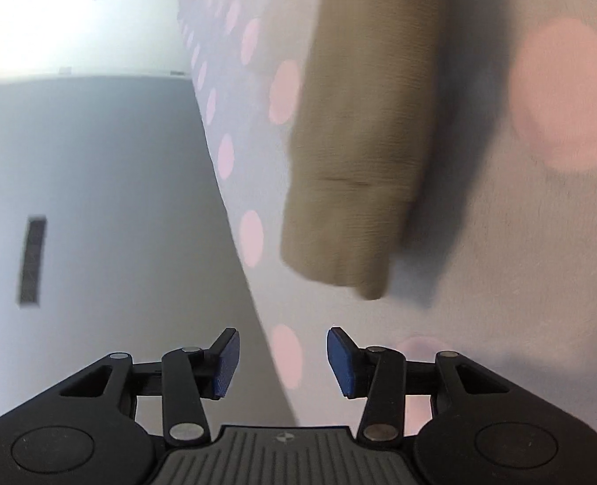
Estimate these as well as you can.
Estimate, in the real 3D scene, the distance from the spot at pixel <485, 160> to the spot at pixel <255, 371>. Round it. The distance of the spot at pixel <485, 160> from the spot at pixel <255, 371> is about 1.15 meters.
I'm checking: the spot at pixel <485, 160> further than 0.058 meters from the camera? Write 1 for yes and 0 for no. 1
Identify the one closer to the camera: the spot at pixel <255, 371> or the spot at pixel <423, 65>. Looking at the spot at pixel <255, 371> and the spot at pixel <423, 65>, what sits nearer the lens is the spot at pixel <423, 65>.
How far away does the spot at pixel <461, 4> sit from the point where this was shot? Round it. Seen from the camera, the spot at pixel <461, 4> lies at a depth of 0.13 meters.
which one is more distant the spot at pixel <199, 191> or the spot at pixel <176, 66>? Of the spot at pixel <199, 191> and the spot at pixel <176, 66>, the one with the larger depth is the spot at pixel <176, 66>.
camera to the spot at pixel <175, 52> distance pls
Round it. Along the camera's viewing axis, the spot at pixel <175, 52> is 2.00 meters out.
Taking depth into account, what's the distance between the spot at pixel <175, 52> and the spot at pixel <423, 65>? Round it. As the crow flies, the spot at pixel <175, 52> to the spot at pixel <423, 65> is 2.48 meters.
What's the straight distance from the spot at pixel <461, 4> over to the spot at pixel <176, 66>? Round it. The spot at pixel <461, 4> and the spot at pixel <176, 66> are 2.50 meters apart.
